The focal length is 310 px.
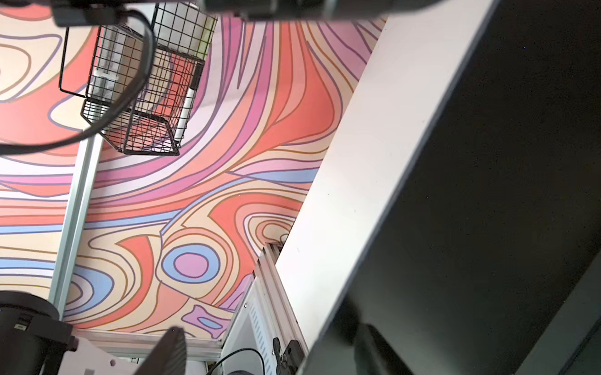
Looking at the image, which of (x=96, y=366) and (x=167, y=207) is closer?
(x=96, y=366)

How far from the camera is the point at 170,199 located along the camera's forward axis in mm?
564

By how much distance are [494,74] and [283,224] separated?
61.0 centimetres

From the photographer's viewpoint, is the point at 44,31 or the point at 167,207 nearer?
the point at 44,31

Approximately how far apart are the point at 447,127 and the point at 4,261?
0.720 metres

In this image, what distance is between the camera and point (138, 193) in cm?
53.8

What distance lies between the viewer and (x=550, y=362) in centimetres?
24.8

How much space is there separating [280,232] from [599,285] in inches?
20.13

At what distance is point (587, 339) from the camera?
23.5cm

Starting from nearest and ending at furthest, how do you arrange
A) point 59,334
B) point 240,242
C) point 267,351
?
point 59,334 < point 267,351 < point 240,242

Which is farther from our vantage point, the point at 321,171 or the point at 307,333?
the point at 321,171

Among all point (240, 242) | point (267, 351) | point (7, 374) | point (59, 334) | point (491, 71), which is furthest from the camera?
point (240, 242)

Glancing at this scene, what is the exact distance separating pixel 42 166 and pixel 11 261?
190 millimetres

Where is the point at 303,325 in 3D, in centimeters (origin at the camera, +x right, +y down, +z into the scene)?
(0.0, 20.4, 50.8)

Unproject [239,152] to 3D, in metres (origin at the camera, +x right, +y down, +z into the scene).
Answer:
(-0.118, -0.063, 0.570)

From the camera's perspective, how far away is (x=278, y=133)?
57.9cm

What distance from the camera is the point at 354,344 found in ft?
0.328

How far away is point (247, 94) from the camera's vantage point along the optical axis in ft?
1.736

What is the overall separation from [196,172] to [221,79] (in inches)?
6.54

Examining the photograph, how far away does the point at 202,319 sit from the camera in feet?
2.349

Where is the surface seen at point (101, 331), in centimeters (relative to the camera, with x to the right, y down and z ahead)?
(-42.9, 28.9, 63.9)

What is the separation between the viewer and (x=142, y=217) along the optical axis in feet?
1.834

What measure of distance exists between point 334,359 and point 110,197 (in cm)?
54.9
